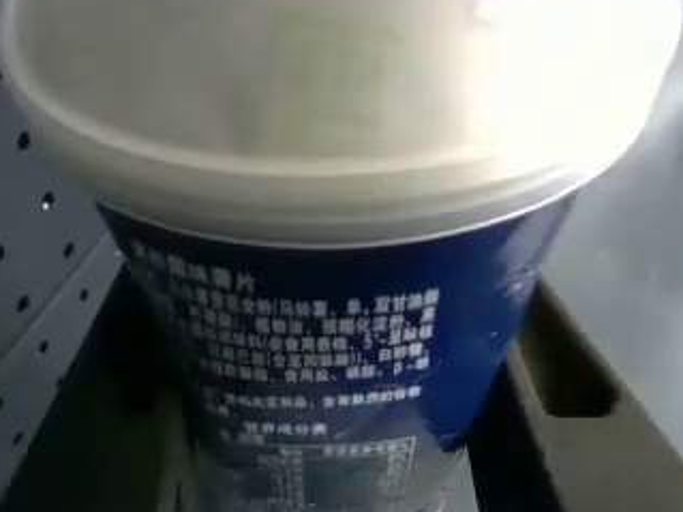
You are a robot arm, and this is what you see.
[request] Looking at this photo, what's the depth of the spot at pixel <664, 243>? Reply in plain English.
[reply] In camera coordinates, the spot at pixel <664, 243> has a depth of 328 millimeters.
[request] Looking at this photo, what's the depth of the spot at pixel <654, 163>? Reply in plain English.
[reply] In camera coordinates, the spot at pixel <654, 163> has a depth of 363 millimeters.
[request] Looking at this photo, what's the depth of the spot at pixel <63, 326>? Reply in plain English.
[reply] In camera coordinates, the spot at pixel <63, 326> has a depth of 253 millimeters.
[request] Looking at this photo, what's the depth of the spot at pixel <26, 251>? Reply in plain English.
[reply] In camera coordinates, the spot at pixel <26, 251> has a depth of 219 millimeters.
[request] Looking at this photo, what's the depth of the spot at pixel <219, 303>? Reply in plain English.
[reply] In camera coordinates, the spot at pixel <219, 303> has a depth of 63 millimeters.
